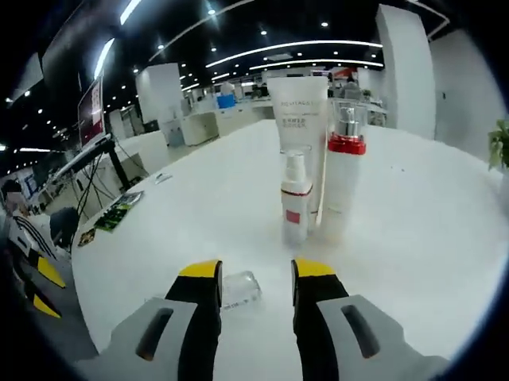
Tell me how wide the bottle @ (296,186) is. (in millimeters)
28

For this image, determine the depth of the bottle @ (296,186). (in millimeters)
155

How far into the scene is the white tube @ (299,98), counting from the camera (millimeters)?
141

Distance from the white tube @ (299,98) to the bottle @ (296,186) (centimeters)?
8.4

